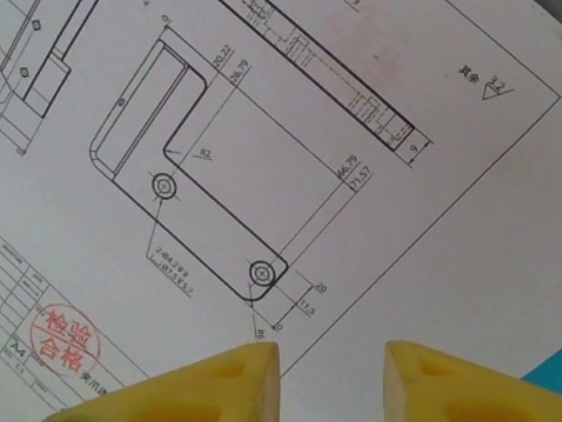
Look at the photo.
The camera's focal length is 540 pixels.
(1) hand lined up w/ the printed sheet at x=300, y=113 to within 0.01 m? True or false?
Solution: False.
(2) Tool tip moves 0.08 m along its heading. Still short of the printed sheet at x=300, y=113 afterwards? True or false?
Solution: False.
